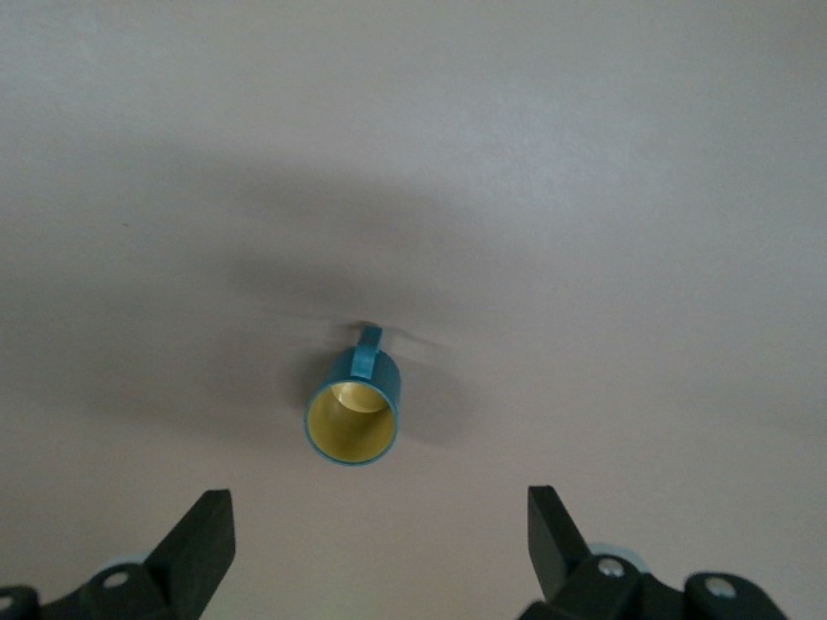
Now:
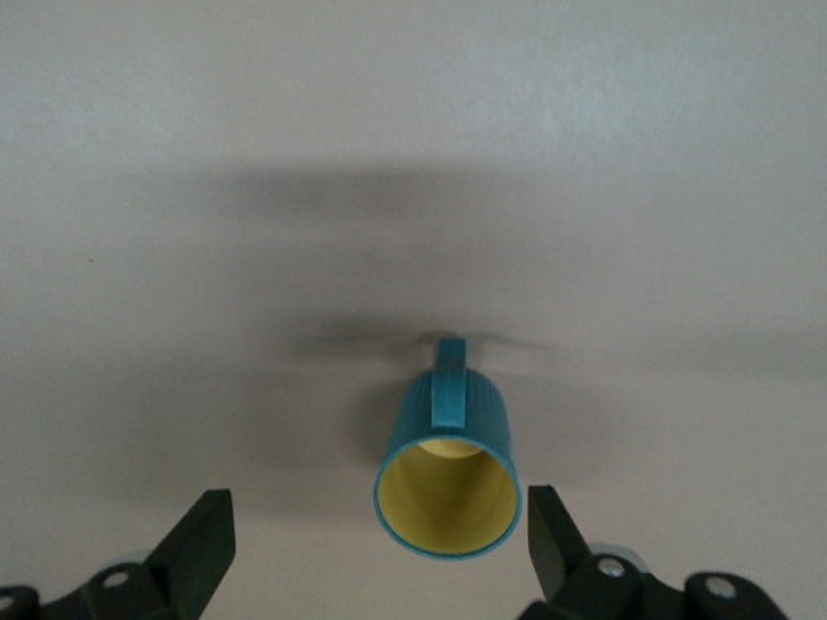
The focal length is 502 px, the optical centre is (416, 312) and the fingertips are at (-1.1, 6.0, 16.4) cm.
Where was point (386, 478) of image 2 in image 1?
[314, 407]
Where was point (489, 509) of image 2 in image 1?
[372, 438]
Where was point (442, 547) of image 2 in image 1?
[341, 456]
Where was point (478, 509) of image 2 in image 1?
[366, 438]
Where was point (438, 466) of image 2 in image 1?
[345, 412]
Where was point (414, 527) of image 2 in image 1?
[325, 442]
